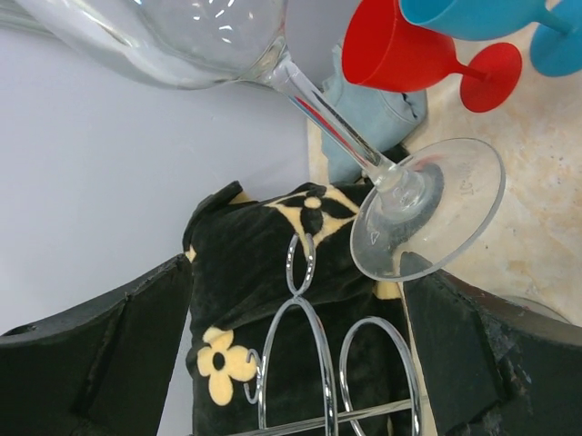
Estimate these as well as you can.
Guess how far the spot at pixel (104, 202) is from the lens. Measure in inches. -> Somewhere near 24.4 inches.
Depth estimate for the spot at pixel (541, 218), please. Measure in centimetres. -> 32.8 centimetres from the camera.
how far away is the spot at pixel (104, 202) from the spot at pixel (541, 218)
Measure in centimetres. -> Approximately 63.6 centimetres.
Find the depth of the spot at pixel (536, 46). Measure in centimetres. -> Estimated at 34.5 centimetres.
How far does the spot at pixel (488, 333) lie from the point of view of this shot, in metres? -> It's roughly 0.081 metres from the lens.
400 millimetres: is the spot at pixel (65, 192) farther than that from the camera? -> yes
